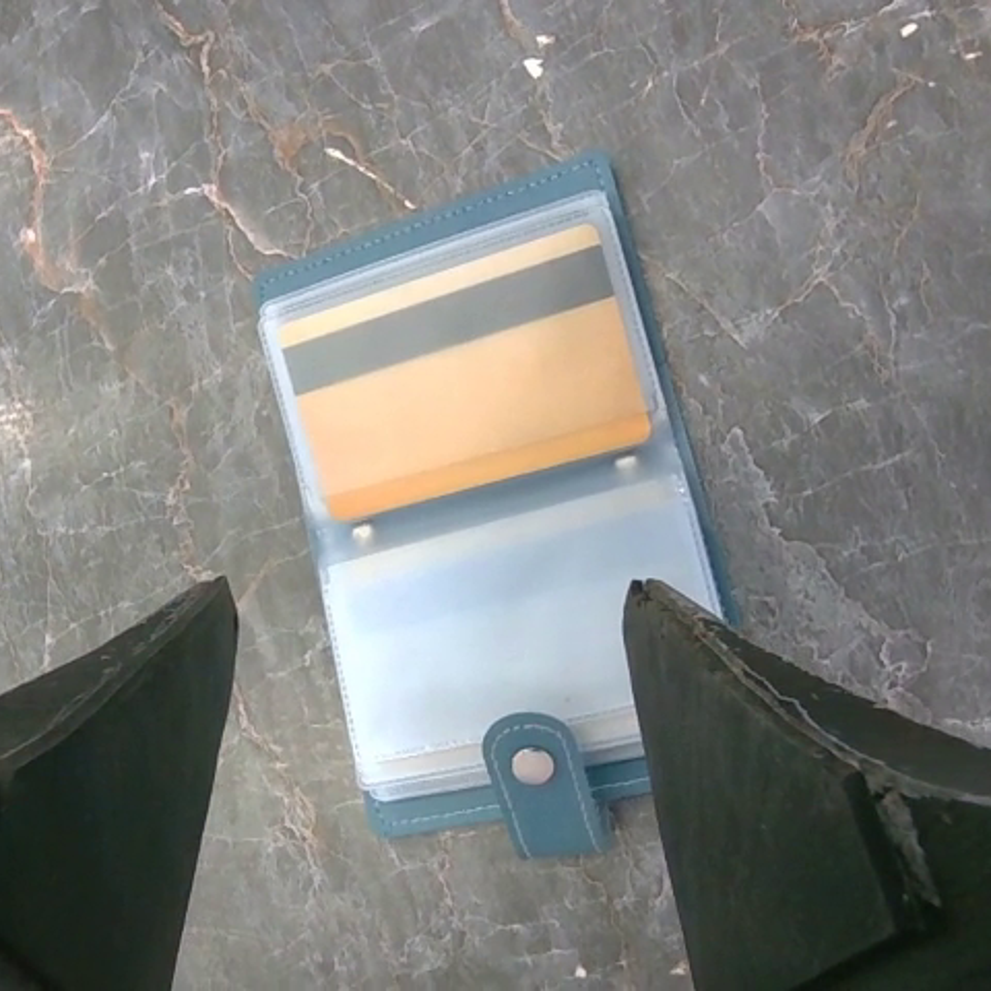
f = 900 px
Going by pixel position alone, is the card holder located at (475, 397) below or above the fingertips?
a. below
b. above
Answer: b.
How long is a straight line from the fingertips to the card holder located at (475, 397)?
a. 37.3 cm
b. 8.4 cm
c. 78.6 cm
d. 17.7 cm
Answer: b.
